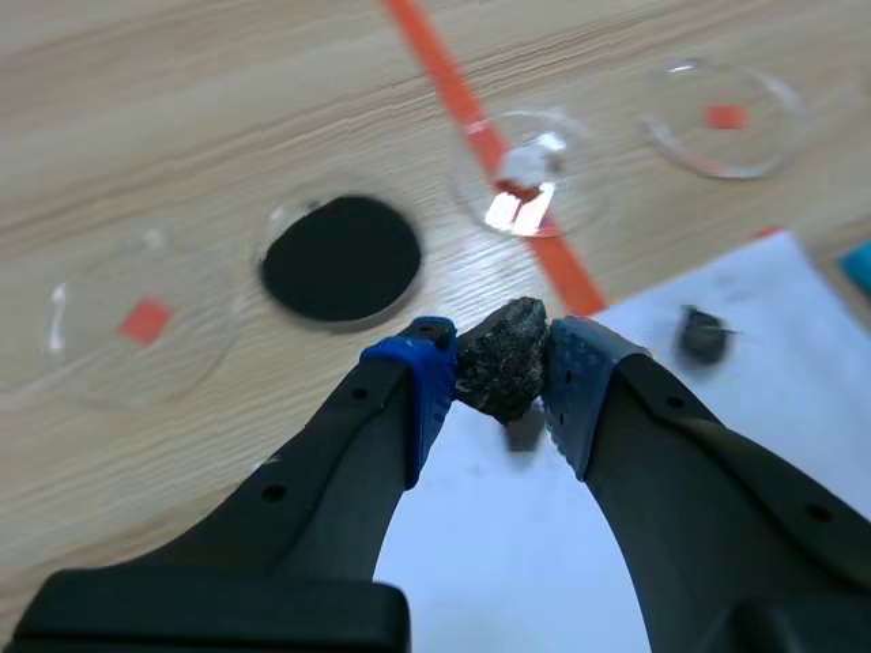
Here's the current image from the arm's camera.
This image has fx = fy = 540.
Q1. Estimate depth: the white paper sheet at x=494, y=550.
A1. The image puts the white paper sheet at x=494, y=550 at a depth of 8.8 inches.

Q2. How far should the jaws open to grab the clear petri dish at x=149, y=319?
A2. The real-world width of the clear petri dish at x=149, y=319 is close to 3.7 inches.

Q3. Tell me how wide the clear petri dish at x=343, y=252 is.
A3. In reality, the clear petri dish at x=343, y=252 is 3.4 inches wide.

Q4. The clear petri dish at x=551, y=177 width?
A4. The width of the clear petri dish at x=551, y=177 is 3.6 inches.

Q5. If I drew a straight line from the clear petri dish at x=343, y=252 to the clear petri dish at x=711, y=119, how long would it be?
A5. Straight-line distance, the clear petri dish at x=343, y=252 to the clear petri dish at x=711, y=119: 9.3 inches.

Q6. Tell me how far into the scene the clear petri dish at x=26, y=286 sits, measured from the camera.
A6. The image puts the clear petri dish at x=26, y=286 at a depth of 10.6 inches.

